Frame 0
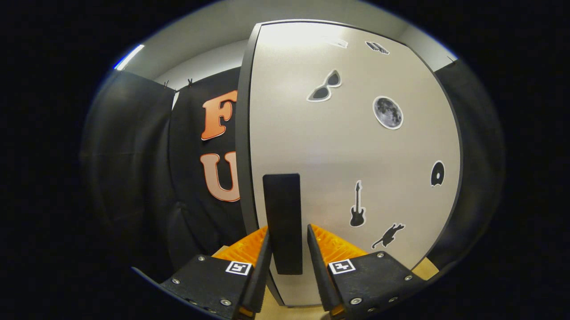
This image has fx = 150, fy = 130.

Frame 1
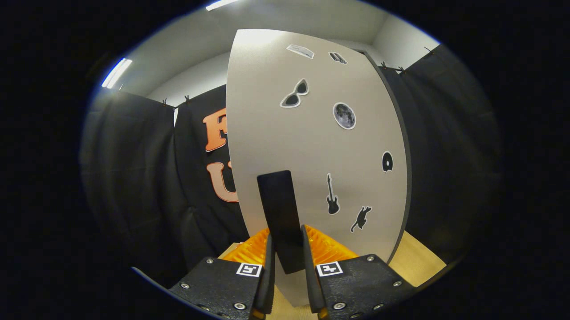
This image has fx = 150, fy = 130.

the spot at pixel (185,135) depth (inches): 35
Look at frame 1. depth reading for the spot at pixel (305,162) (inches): 6
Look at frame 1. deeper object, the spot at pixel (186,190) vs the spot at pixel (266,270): spot at pixel (186,190)
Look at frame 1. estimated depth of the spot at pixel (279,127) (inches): 6
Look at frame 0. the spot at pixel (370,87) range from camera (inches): 5
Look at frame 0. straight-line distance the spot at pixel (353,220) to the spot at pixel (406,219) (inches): 4
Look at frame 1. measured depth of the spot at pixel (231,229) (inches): 33
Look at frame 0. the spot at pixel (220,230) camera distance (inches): 29
